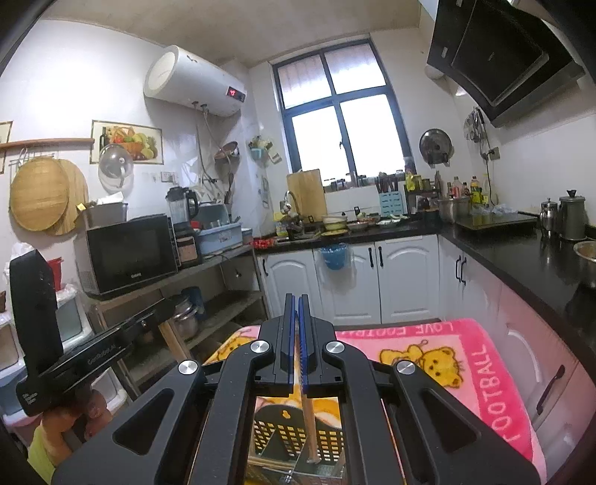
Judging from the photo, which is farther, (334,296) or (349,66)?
(349,66)

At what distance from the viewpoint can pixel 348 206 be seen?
1.916 m

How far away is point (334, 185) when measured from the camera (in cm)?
198.4

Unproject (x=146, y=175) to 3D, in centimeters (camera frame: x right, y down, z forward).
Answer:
(-97.7, -45.1, 122.1)

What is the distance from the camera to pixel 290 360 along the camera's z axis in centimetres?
7.7

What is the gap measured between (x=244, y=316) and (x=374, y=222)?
1195 mm

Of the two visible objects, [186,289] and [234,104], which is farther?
[234,104]

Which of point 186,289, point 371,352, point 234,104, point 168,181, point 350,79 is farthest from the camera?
point 350,79

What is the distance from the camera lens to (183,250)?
1096mm

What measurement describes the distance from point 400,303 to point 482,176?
1.152 meters

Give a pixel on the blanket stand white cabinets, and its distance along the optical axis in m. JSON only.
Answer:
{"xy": [402, 276], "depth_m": 1.324}

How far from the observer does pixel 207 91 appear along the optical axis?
4.351 feet

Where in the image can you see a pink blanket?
[484,365]

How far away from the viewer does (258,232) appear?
1.943 metres

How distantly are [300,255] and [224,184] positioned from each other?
96.0 centimetres

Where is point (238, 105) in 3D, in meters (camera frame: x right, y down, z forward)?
(-0.499, -1.214, 1.693)

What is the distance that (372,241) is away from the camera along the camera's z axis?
1.361 metres

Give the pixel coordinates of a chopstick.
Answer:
[309,425]

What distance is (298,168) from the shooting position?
2.128 m

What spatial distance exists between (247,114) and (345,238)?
150.7 cm

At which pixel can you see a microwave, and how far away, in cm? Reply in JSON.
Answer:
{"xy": [126, 253], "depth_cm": 74.3}
